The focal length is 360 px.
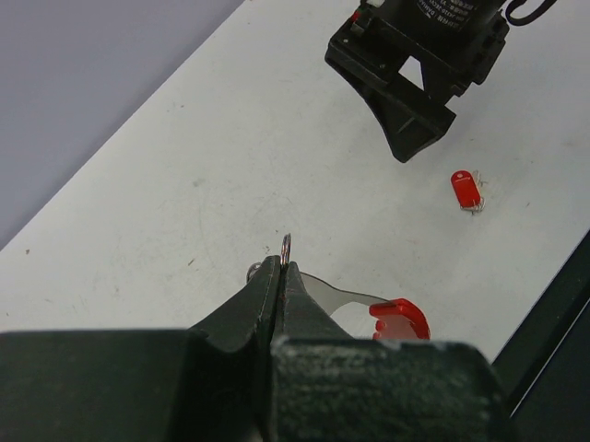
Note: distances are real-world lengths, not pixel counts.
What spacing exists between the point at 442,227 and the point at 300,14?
0.48m

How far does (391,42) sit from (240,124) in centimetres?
36.9

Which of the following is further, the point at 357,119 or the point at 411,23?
the point at 357,119

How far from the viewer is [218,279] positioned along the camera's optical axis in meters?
0.47

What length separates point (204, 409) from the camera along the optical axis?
0.143ft

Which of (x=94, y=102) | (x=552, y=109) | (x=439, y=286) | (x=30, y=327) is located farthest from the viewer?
(x=94, y=102)

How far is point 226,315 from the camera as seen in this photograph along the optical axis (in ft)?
0.28

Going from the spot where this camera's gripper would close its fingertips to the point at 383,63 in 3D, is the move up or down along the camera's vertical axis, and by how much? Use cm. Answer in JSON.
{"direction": "up", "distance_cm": 12.8}

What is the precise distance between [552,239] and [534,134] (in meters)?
0.13

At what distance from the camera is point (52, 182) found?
2.168 feet

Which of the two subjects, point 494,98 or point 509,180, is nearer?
point 509,180

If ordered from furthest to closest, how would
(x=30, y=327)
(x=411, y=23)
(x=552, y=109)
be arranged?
(x=30, y=327)
(x=552, y=109)
(x=411, y=23)

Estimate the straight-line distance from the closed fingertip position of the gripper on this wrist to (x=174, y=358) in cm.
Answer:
11.7

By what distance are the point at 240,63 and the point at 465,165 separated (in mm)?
432

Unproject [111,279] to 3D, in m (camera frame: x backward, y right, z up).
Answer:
(-0.533, -0.269, -0.080)

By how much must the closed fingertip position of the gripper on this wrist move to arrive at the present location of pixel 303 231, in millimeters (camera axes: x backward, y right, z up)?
(-306, 18, 9)

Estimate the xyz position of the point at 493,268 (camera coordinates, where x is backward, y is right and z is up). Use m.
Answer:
(-0.363, 0.202, -0.044)

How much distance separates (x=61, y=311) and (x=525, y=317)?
23.74 inches

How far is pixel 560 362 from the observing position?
0.31m

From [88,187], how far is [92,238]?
0.377 feet

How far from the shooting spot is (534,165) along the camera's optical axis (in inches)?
15.44

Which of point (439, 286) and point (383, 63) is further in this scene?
point (439, 286)

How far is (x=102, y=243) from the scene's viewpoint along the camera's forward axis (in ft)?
1.87

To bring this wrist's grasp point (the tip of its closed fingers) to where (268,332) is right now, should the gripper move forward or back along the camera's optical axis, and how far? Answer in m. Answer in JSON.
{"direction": "back", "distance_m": 0.072}

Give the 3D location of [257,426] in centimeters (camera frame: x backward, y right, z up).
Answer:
(-7.3, -0.7, -4.1)

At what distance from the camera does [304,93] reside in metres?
0.56

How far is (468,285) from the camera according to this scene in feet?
1.19
